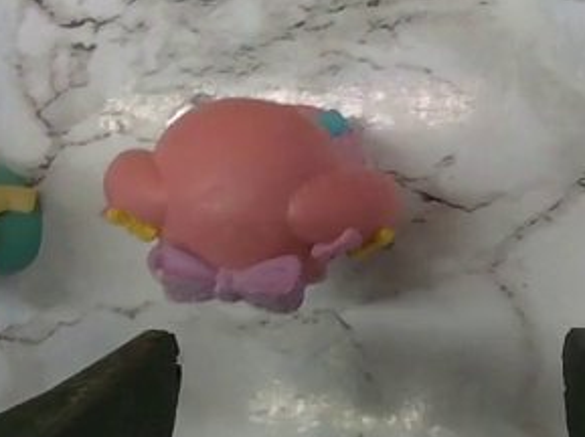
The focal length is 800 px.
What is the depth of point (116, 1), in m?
0.210
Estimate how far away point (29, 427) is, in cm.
9.8
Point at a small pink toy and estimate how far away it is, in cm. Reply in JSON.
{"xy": [254, 191], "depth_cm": 14.4}
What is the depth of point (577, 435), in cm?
13.7
